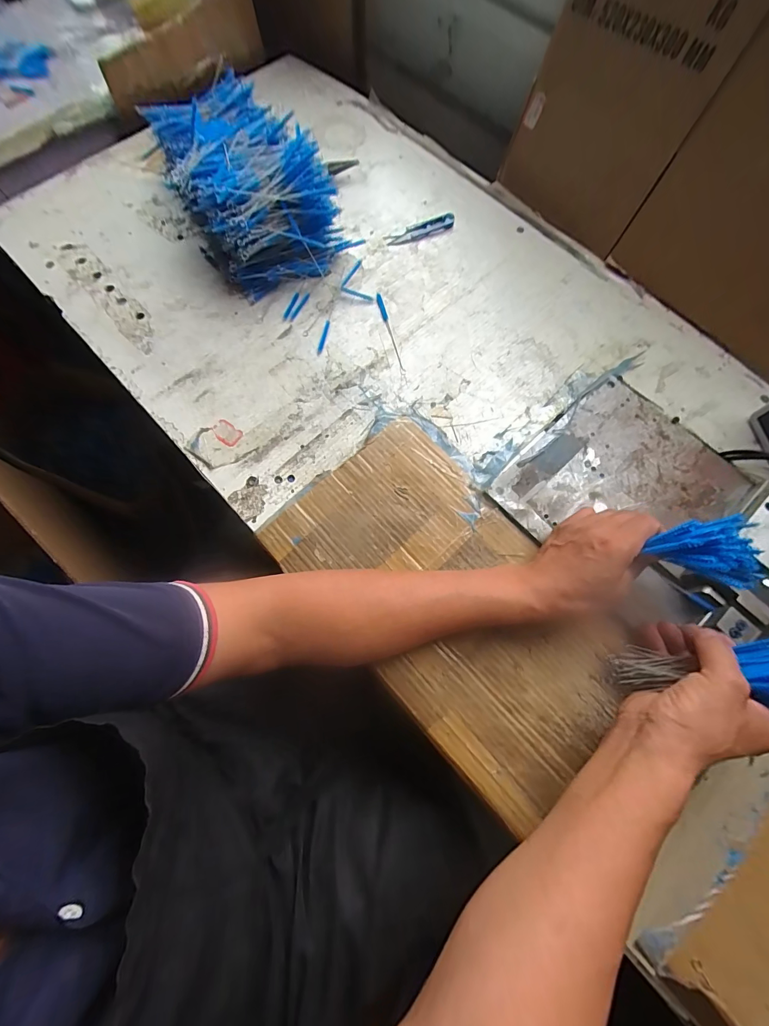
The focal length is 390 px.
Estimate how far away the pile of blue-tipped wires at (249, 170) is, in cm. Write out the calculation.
Opposite edges: (223, 71), (313, 278)
True size ≈ 30.0 cm
Size in pixels = √((313 - 223)² + (278 - 71)²) = 226 px
Distance from the camera = focal length × true size / size in pixels = 390 × 30.0 / 226 = 51.8 cm
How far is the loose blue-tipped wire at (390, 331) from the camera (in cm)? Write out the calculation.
Opposite edges: (377, 293), (403, 372)
True size ≈ 11.0 cm
Size in pixels = √((403 - 377)² + (372 - 293)²) = 83 px
Distance from the camera = focal length × true size / size in pixels = 390 × 11.0 / 83 = 51.7 cm
